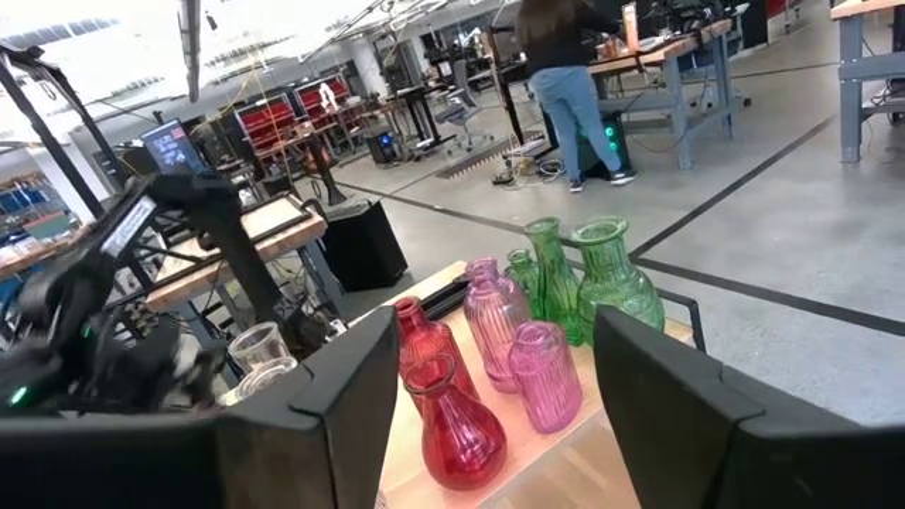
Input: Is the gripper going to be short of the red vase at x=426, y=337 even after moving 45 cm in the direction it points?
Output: no
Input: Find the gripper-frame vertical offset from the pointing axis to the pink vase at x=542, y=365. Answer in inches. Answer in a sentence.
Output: The TCP, moving up or down in the gripper frame to center on the pink vase at x=542, y=365, needs to go 6.2 in down.
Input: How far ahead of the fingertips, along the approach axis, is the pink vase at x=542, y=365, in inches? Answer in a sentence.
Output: The along-axis distance from the fingertips to the pink vase at x=542, y=365 works out to 8.4 in.
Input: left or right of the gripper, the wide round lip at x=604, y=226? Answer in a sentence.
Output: Compared with the jaws, the wide round lip at x=604, y=226 is off to the right.
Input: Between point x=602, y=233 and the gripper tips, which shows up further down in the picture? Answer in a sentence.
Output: The gripper tips are further down in the picture.
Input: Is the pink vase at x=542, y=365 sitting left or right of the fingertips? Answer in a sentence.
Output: To bring the tool in line with the pink vase at x=542, y=365, nudge it right.
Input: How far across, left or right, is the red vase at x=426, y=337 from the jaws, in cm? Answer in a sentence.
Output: For the fingers to line up with the red vase at x=426, y=337, the hand should shift 3.2 cm to the left.
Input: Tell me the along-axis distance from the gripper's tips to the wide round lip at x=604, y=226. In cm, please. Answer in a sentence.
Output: The along-axis distance from the fingertips to the wide round lip at x=604, y=226 works out to 27.8 cm.
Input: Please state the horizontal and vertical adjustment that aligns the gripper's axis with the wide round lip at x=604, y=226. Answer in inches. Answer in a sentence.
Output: The in-plane displacement from the gripper axis to the wide round lip at x=604, y=226 amounts to 4.7 in to the right and 2.5 in down.
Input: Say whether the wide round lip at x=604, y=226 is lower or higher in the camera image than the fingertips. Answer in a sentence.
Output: In the camera image, the wide round lip at x=604, y=226 appears higher than the fingertips.
